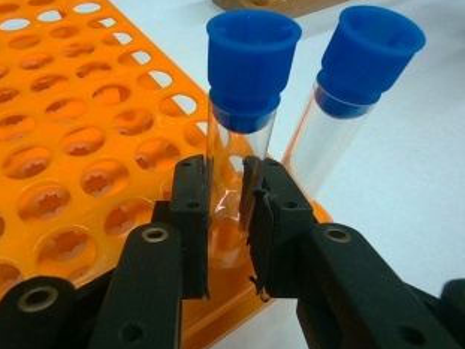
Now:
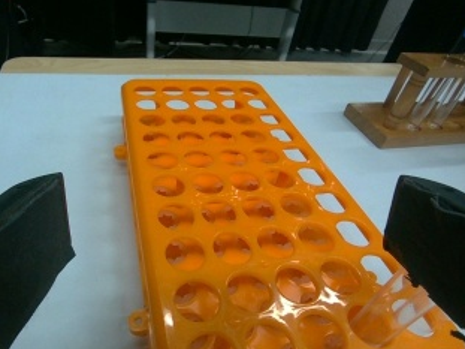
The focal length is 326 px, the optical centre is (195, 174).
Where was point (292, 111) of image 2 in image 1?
[153, 11]
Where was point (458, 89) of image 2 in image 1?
out of view
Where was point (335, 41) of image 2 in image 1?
out of view
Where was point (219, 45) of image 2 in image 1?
out of view
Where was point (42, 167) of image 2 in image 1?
out of view
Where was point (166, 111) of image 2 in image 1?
out of view
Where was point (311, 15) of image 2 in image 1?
out of view
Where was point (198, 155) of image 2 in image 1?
[2, 93]
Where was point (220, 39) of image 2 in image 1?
out of view
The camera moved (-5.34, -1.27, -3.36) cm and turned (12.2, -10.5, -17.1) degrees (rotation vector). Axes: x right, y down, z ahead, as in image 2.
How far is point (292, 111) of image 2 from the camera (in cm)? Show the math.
Match in image 1: (153, 11)
Lens distortion: small
Corrected for the turn = (153, 11) rotated by (-12.2, 10.5, 17.1) degrees = (250, 93)
Disparity in x = 250 - 292 = -42 px
Pixels from centre = 250 - 195 = 55 px
Depth = (focal length × move right - pixels from centre × move ahead) / disparity = (326 × (-5.34) - 55 × (-3.36)) / (-42) = (-1740.84 - (-184.8)) / (-42) = -1556.04 / (-42) = 37.0 cm
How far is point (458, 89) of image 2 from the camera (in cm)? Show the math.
Match in image 1: out of view, so can't triangulate
Depth by eye ≈ 31.6 cm
